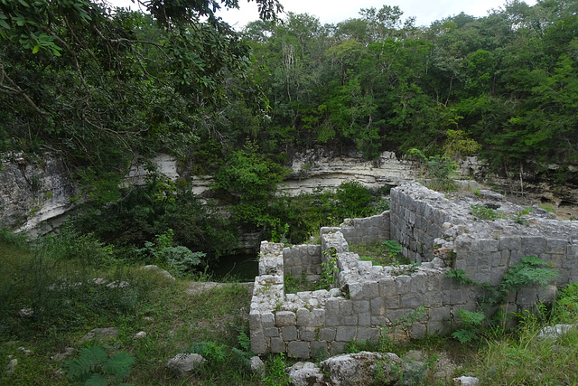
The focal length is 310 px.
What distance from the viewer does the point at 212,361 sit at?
12.3 ft

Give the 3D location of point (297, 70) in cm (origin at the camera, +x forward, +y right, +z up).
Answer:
(1664, 46, 653)

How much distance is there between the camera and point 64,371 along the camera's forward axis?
11.0 ft

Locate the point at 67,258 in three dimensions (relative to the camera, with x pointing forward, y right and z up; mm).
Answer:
(7137, -5095, -1494)

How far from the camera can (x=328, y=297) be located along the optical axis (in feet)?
14.3

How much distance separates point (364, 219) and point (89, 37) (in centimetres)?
631

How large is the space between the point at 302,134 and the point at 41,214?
12725 mm

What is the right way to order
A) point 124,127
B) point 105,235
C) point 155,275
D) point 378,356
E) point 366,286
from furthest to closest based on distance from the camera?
1. point 105,235
2. point 155,275
3. point 124,127
4. point 366,286
5. point 378,356

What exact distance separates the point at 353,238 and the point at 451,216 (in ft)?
8.63

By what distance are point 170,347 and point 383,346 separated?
9.43ft

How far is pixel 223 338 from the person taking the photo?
4.49 metres

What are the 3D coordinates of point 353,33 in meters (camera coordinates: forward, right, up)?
(20.42, 4.25, 10.45)

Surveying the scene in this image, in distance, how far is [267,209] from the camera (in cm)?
1616

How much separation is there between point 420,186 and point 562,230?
9.92 feet

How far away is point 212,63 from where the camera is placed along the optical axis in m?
3.89

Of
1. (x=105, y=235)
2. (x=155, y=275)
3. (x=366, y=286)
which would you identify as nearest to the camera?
(x=366, y=286)

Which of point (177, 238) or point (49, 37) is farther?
point (177, 238)

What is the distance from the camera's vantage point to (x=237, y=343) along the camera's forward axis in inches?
171

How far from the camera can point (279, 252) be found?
631cm

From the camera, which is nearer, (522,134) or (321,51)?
(522,134)

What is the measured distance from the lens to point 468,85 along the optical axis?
15.3 meters

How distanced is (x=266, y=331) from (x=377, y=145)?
14.1 metres
